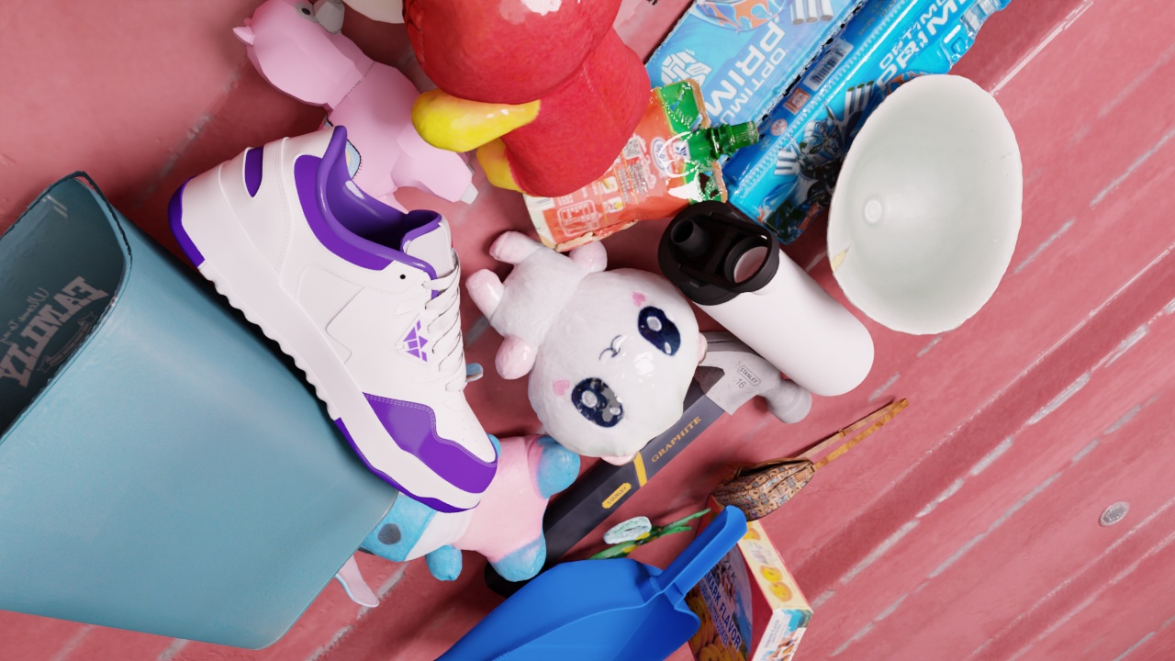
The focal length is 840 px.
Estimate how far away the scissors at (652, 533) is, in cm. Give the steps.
Edge pixels: (588, 559), (707, 508)
True size across the line of sight ≈ 11.3 cm
Size in pixels = √((707 − 588)² + (559 − 508)²) = 129 px
Distance = focal length × true size / size in pixels = 840 × 11.3 / 129 = 73.6 cm
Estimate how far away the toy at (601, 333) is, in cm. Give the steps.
Edge pixels: (471, 274), (680, 417)
True size across the line of sight ≈ 17.9 cm
Size in pixels = √((680 − 471)² + (417 − 274)²) = 253 px
Distance = focal length × true size / size in pixels = 840 × 17.9 / 253 = 59.4 cm
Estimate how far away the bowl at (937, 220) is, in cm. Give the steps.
Edge pixels: (924, 76), (924, 335)
True size across the line of sight ≈ 17.8 cm
Size in pixels = 335 − 76 = 259 px
Distance = focal length × true size / size in pixels = 840 × 17.8 / 259 = 57.7 cm
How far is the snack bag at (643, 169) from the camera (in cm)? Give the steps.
Edge pixels: (523, 198), (756, 125)
True size across the line of sight ≈ 15.8 cm
Size in pixels = √((756 − 523)² + (198 − 125)²) = 244 px
Distance = focal length × true size / size in pixels = 840 × 15.8 / 244 = 54.4 cm
